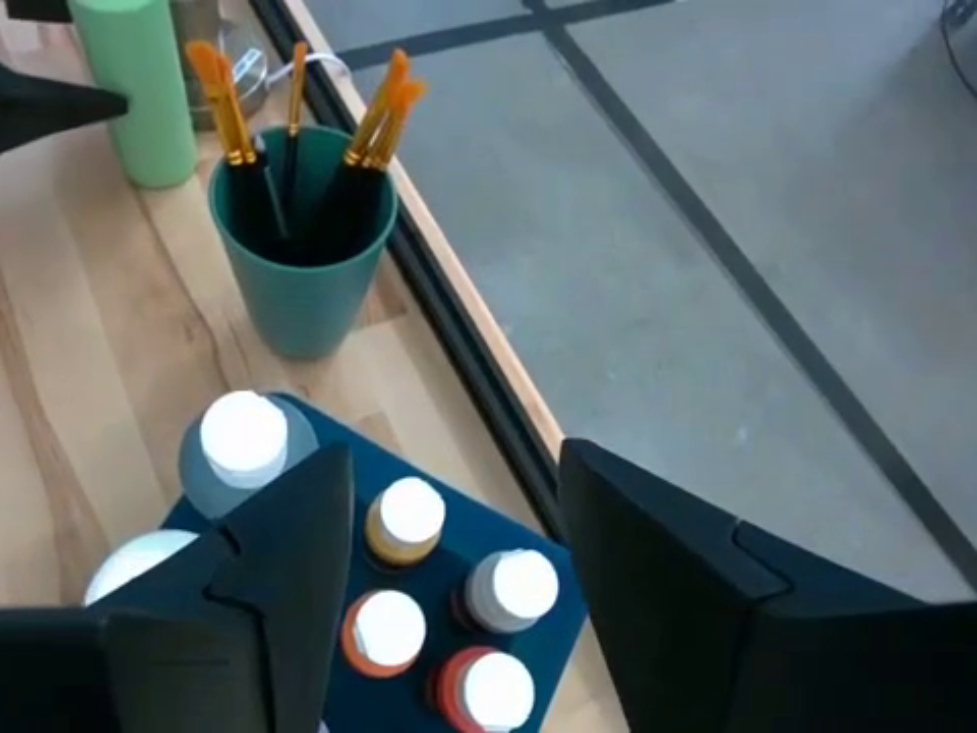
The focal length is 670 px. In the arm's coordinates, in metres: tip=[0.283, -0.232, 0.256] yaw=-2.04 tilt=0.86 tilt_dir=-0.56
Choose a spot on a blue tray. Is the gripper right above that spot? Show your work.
Blue tray: pixel (381, 705)
Spot straight below the gripper: (386, 619)
Error right in the picture ≈ 0.007 m
Error up in the picture ≈ -0.027 m
Picture right, in the arm's axes = (cos(yaw), sin(yaw)) = (cos(-2.04), sin(-2.04)) = (-0.452, -0.892)
Picture up, in the arm's axes = (-sin(yaw), cos(yaw)) = (0.892, -0.452)
Move = error right × picture right + error up × picture up = 0.007 × (-0.452, -0.892) + (-0.027) × (0.892, -0.452) = (-0.027, 0.006) m
Target = tip + move = (0.283, -0.232) + (-0.027, 0.006) = (0.256, -0.226) m
Distance to move = √((-0.027)² + 0.006²) = 0.028 m
Lined up (within 0.02 m)? 0.028 ≥ 0.02, so no
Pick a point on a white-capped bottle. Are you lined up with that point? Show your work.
White-capped bottle: pixel (251, 436)
Spot straight below the gripper: (386, 619)
Error right in the picture ≈ -0.050 m
Error up in the picture ≈ 0.045 m
Picture right, in the arm's axes = (cos(yaw), sin(yaw)) = (cos(-2.04), sin(-2.04)) = (-0.452, -0.892)
Picture up, in the arm's axes = (-sin(yaw), cos(yaw)) = (0.892, -0.452)
Move = error right × picture right + error up × picture up = -0.050 × (-0.452, -0.892) + 0.045 × (0.892, -0.452) = (0.063, 0.024) m
Target = tip + move = (0.283, -0.232) + (0.063, 0.024) = (0.346, -0.208) m
Distance to move = √(0.063² + 0.024²) = 0.067 m
Lined up (within 0.02 m)? 0.067 ≥ 0.02, so no
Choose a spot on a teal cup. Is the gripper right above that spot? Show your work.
Teal cup: pixel (304, 298)
Spot straight below the gripper: (386, 619)
Error right in the picture ≈ -0.042 m
Error up in the picture ≈ 0.141 m
Picture right, in the arm's axes = (cos(yaw), sin(yaw)) = (cos(-2.04), sin(-2.04)) = (-0.452, -0.892)
Picture up, in the arm's axes = (-sin(yaw), cos(yaw)) = (0.892, -0.452)
Move = error right × picture right + error up × picture up = -0.042 × (-0.452, -0.892) + 0.141 × (0.892, -0.452) = (0.145, -0.026) m
Target = tip + move = (0.283, -0.232) + (0.145, -0.026) = (0.428, -0.258) m
Distance to move = √(0.145² + (-0.026)²) = 0.147 m
Lined up (within 0.02 m)? 0.147 ≥ 0.02, so no
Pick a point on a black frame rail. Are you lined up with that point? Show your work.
Black frame rail: pixel (503, 414)
Spot straight below the gripper: (386, 619)
Error right in the picture ≈ 0.073 m
Error up in the picture ≈ 0.126 m
Picture right, in the arm's axes = (cos(yaw), sin(yaw)) = (cos(-2.04), sin(-2.04)) = (-0.452, -0.892)
Picture up, in the arm's axes = (-sin(yaw), cos(yaw)) = (0.892, -0.452)
Move = error right × picture right + error up × picture up = 0.073 × (-0.452, -0.892) + 0.126 × (0.892, -0.452) = (0.079, -0.122) m
Target = tip + move = (0.283, -0.232) + (0.079, -0.122) = (0.362, -0.354) m
Distance to move = √(0.079² + (-0.122)²) = 0.145 m
Lined up (within 0.02 m)? 0.145 ≥ 0.02, so no
